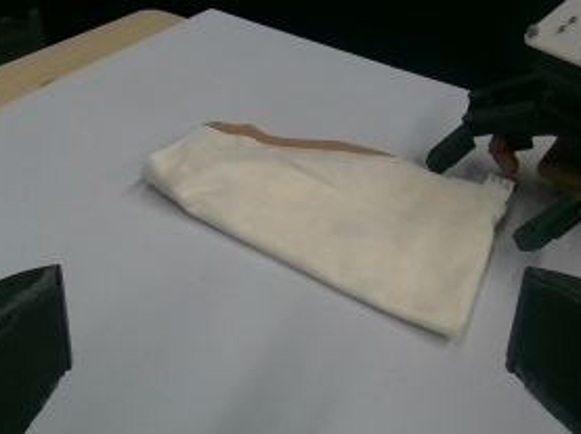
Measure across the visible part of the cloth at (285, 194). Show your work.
Real size ≈ 23.2 cm
Edges: (156, 152), (484, 261)
Size in pixels = √((484 − 156)² + (261 − 152)²) = 346 px
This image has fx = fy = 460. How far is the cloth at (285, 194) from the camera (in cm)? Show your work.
Depth = focal length × real size ÷ size in pixels = 460 × 23.2 ÷ 346 = 30.8 cm
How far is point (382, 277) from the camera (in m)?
0.285
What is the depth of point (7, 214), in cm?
29.7
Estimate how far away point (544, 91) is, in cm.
31.6
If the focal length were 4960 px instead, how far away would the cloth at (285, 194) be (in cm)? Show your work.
Depth = focal length × real size ÷ size in pixels = 4960 × 23.2 ÷ 346 = 332.6 cm
